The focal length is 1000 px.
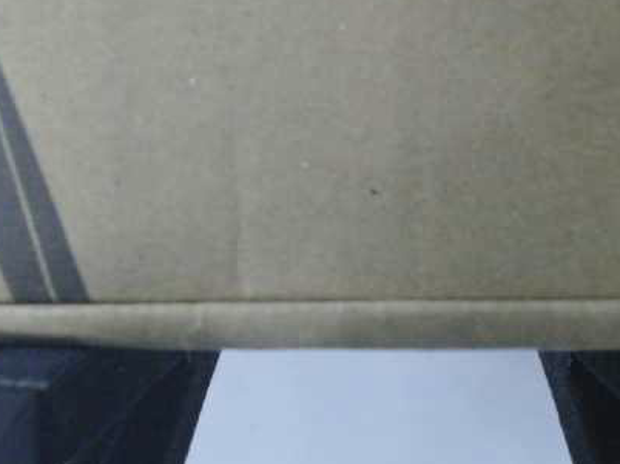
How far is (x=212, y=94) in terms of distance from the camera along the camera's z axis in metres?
0.092

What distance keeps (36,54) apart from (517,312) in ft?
0.166

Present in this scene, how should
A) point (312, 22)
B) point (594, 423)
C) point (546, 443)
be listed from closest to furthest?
point (312, 22) < point (594, 423) < point (546, 443)

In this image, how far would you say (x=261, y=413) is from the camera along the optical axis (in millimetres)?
272

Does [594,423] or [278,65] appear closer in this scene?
[278,65]

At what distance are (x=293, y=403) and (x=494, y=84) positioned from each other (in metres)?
0.194

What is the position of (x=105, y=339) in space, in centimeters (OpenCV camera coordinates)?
(-2.0, 1.1, 10.0)

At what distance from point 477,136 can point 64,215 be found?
0.040 meters

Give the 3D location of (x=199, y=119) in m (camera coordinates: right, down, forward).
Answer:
(-0.010, -0.010, 0.093)

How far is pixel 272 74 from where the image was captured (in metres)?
0.090

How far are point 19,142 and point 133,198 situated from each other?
12 millimetres

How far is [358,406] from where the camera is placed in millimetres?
269

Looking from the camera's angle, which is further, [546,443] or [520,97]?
[546,443]

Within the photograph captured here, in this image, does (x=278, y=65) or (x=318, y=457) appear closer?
(x=278, y=65)

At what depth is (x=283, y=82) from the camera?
0.090 metres

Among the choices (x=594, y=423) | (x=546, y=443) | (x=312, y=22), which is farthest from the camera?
(x=546, y=443)

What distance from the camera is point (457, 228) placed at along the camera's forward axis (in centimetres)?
9.4

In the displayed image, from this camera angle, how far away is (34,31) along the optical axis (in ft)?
0.300

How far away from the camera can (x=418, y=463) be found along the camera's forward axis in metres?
0.268

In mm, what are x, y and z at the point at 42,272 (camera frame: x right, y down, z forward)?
(-26, 4, 101)

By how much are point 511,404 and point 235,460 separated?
0.076m

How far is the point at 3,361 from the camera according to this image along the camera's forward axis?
97mm

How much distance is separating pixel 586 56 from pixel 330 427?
19.8 centimetres
